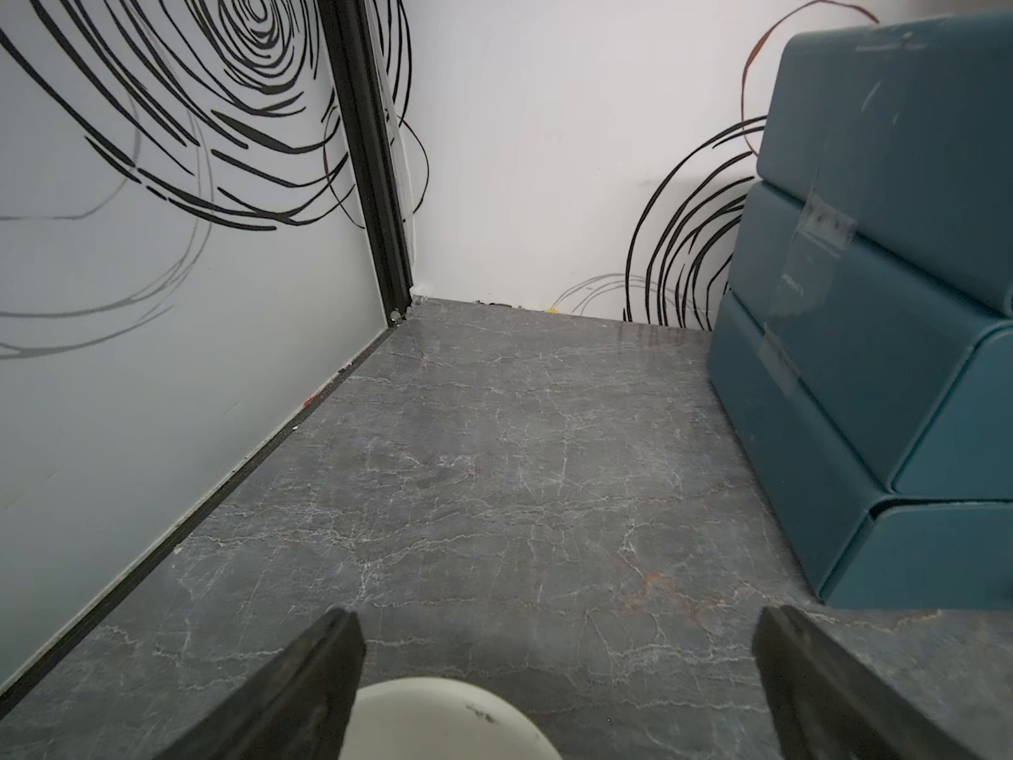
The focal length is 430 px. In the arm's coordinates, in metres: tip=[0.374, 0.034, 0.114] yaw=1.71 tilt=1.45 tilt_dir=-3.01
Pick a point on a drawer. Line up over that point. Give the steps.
Drawer: pixel (977, 130)
Where the gripper would land: (548, 736)
Error right in the picture ~ 0.129 m
Error up in the picture ~ 0.102 m
Picture right, in the arm's axes = (cos(yaw), sin(yaw)) = (cos(1.71), sin(1.71)) = (-0.139, 0.990)
Picture up, in the arm's axes = (-sin(yaw), cos(yaw)) = (-0.990, -0.139)
Move = error right * picture right + error up * picture up = 0.129 * (-0.139, 0.990) + 0.102 * (-0.990, -0.139) = (-0.119, 0.114) m
New position = tip + move = (0.374, 0.034) + (-0.119, 0.114) = (0.255, 0.148) m
Distance to move = sqrt((-0.119)**2 + 0.114**2) = 0.165 m
Lined up before the move (within 0.02 m)? 0.165 >= 0.02, so no
